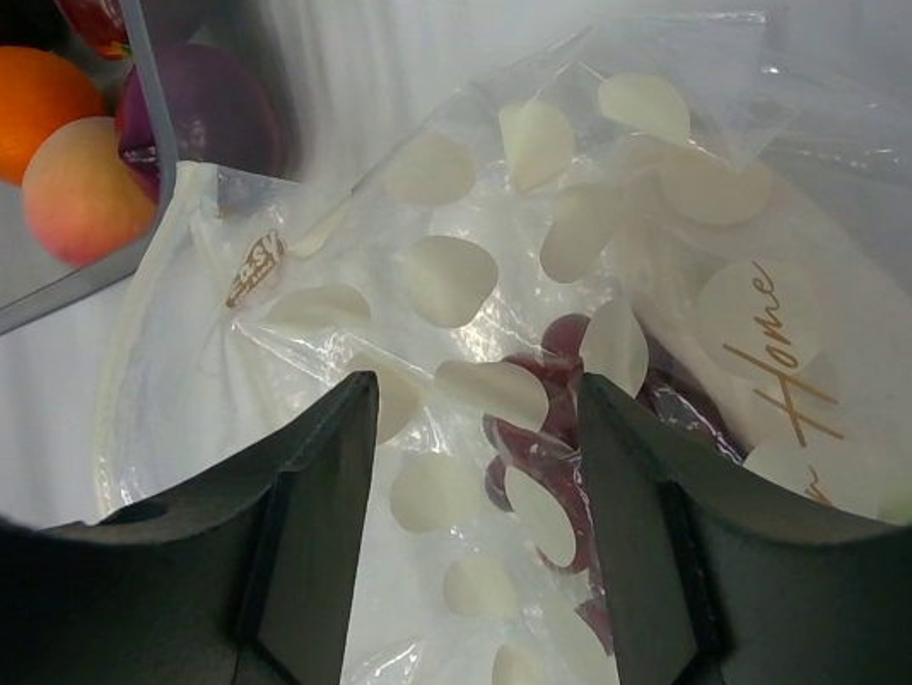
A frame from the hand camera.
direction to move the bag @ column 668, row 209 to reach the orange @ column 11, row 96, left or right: left
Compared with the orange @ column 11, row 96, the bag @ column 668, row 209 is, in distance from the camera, closer.
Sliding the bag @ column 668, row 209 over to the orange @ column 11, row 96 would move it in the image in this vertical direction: up.
